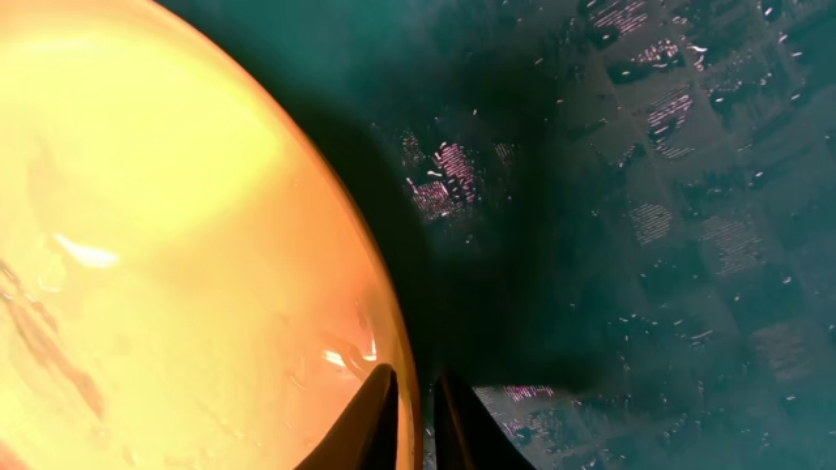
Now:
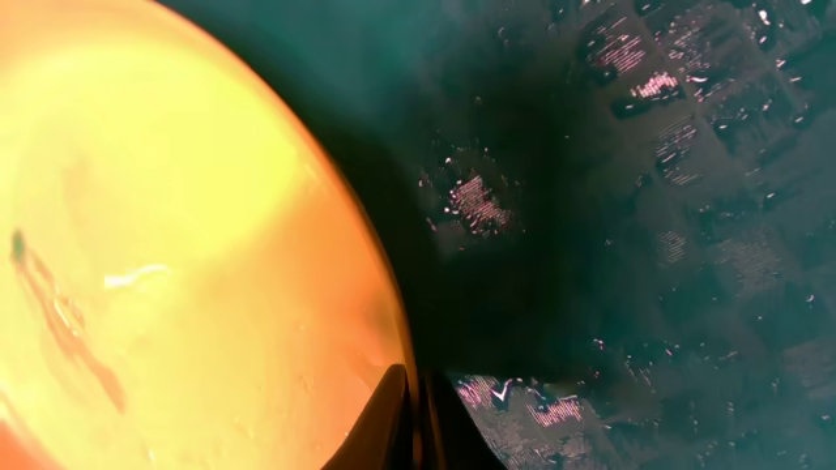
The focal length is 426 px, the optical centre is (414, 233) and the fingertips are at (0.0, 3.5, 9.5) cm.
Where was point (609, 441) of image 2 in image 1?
[579, 417]
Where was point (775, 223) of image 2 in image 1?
[761, 202]
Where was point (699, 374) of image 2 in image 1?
[673, 351]
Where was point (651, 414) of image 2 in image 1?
[622, 390]
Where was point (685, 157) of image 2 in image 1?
[678, 129]
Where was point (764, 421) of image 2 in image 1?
[732, 400]
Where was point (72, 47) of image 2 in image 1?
out of view
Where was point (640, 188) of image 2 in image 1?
[631, 159]
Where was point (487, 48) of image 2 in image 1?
[486, 0]
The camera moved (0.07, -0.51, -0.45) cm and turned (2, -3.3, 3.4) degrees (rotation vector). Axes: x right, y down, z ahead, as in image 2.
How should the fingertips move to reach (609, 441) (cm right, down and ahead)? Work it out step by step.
In image 1: (579, 417)
Lens distortion: small
With the camera's turn undone = (579, 417) rotated by (-2, 3.3, -3.4) degrees = (622, 429)
Parallax in x = 622 - 609 = 13 px
Pixels from centre = 622 - 414 = 208 px
Depth = (focal length · move right - pixels from centre · move ahead) / parallax = (426 · 0.07 - 208 · (-0.45)) / 13 = (29.82 - (-93.6)) / 13 = 123.42 / 13 = 9.5 cm
Right of the camera = (x - centre x) · depth / focal length = (609 - 414) · 9.5 / 426 = 4.3 cm
Down from the camera = (y - centre y) · depth / focal length = (441 - 233) · 9.5 / 426 = 4.6 cm
Offset = (right, down, depth) - fingertips = (4.3, 4.6, 9.5) - (0.0, 3.5, 9.5) = (4.3, 1.1, 0.0) cm
Between the fingers? maybe
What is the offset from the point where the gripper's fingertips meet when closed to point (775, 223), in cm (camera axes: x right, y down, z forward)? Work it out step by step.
In image 1: (761, 202)
Lens distortion: small
With the camera's turn undone = (761, 202) rotated by (-2, 3.3, -3.4) degrees = (801, 193)
Parallax in y = 193 - 223 = -30 px
Pixels from centre = 193 - 233 = -40 px
Depth = (focal length · move down - pixels from centre · move ahead) / parallax = (426 · (-0.51) - (-40) · (-0.45)) / (-30) = (-217.26 - 18) / (-30) = -235.26 / (-30) = 7.8 cm
Right of the camera = (x - centre x) · depth / focal length = (775 - 414) · 7.8 / 426 = 6.6 cm
Down from the camera = (y - centre y) · depth / focal length = (223 - 233) · 7.8 / 426 = -0.2 cm
Offset = (right, down, depth) - fingertips = (6.6, -0.2, 7.8) - (0.0, 3.5, 9.5) = (6.6, -3.7, -1.7) cm
Between the fingers? no
